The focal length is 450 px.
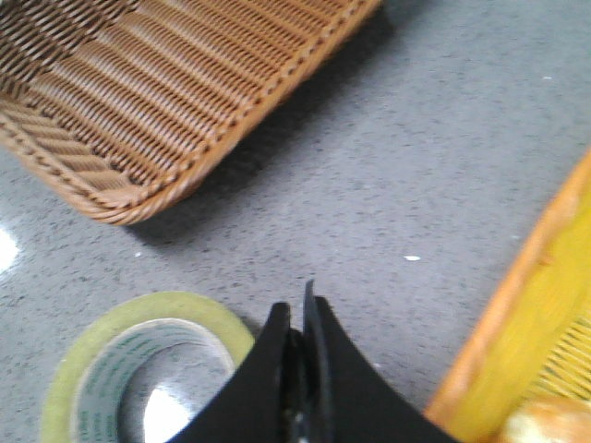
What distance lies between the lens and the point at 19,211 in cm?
33.1

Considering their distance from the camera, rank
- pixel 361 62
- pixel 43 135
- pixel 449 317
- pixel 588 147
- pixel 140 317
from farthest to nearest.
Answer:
1. pixel 361 62
2. pixel 588 147
3. pixel 43 135
4. pixel 449 317
5. pixel 140 317

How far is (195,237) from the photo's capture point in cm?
31.4

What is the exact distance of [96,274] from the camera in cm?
30.6

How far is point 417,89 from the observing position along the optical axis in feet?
1.19

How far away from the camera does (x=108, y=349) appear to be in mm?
242

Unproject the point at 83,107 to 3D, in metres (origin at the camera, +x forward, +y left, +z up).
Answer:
(0.358, 0.163, 0.081)

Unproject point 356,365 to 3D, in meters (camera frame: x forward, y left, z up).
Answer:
(0.082, -0.012, -0.028)

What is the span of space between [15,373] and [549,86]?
1.401 feet

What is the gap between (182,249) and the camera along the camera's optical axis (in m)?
0.31

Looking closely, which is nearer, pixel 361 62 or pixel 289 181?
pixel 289 181

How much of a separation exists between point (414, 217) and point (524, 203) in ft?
0.25

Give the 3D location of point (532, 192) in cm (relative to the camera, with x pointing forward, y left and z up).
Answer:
(31.6, -16.5, 1.3)

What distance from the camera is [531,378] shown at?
23.9 centimetres

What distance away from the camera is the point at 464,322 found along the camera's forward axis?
27.7 cm

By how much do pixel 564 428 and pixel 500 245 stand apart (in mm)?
124

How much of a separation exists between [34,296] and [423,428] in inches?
12.01

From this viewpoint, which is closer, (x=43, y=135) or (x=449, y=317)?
(x=449, y=317)

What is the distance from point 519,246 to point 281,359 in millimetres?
261

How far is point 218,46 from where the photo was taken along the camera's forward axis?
384 millimetres

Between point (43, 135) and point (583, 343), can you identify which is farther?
point (43, 135)

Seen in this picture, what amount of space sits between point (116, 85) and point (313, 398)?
1.131ft

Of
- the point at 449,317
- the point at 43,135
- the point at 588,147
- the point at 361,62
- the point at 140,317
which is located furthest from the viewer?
the point at 361,62
